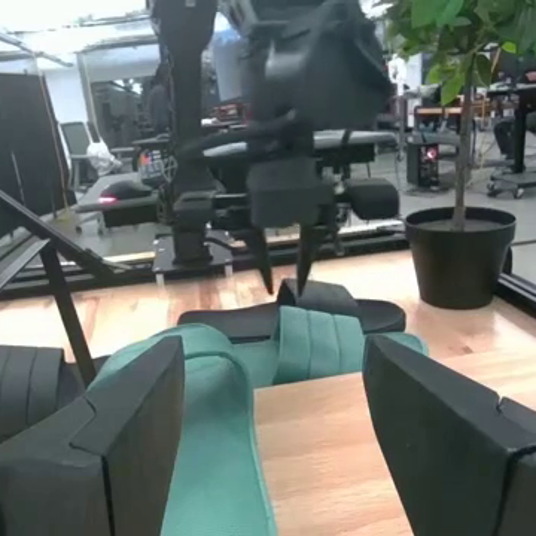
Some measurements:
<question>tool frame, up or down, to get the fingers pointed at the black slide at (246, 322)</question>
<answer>down</answer>
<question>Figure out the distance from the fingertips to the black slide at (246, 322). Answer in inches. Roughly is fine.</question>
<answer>16</answer>
